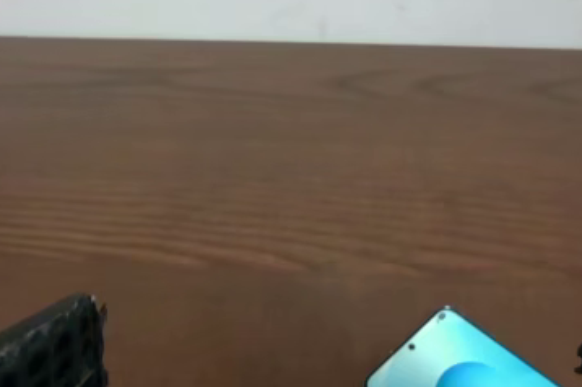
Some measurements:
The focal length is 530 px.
* **the phone at (449, 384) up/down offset (gripper frame) (mm; use signs: + is up):** -142
* **side shift to align with the phone at (449, 384) (mm; positive means left):** -51
* **the phone at (449, 384) forward offset from fingertips along the gripper's pointing direction (mm):** 104
